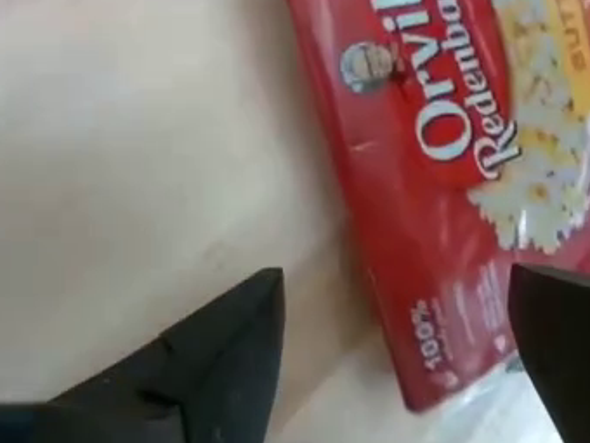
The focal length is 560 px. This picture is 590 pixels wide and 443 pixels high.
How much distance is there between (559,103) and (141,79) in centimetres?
11.1

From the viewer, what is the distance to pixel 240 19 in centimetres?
12.4

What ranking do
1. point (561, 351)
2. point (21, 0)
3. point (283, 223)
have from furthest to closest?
point (283, 223), point (21, 0), point (561, 351)

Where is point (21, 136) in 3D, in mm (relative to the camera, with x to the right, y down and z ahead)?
(-50, -16, 107)

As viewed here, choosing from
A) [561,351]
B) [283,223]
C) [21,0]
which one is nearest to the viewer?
[561,351]

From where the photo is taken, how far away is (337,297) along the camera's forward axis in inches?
5.38

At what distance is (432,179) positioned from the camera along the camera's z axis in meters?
0.132

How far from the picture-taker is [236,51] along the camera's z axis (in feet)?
0.406

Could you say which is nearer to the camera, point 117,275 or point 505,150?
point 117,275

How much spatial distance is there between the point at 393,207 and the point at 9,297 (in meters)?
0.078

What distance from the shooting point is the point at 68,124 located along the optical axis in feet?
0.363

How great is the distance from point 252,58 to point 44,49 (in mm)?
42

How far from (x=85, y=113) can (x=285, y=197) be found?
0.148 feet

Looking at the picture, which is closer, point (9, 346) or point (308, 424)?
point (9, 346)

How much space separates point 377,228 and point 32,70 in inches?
3.01

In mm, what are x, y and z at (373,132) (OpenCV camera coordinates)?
(18, -20, 124)

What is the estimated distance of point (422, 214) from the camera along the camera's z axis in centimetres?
13.1

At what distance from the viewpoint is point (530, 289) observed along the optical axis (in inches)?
3.72

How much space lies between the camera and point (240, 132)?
0.409 ft

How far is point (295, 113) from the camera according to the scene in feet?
0.426

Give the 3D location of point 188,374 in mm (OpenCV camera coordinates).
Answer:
(-13, 18, 70)

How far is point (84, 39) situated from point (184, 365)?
0.235ft
